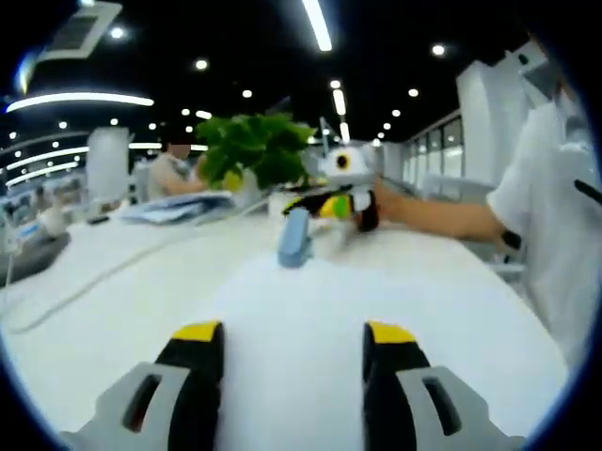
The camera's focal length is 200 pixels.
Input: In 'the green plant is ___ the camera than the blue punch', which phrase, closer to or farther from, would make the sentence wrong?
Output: Closer to.
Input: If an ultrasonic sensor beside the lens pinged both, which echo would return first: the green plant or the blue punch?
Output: The blue punch.
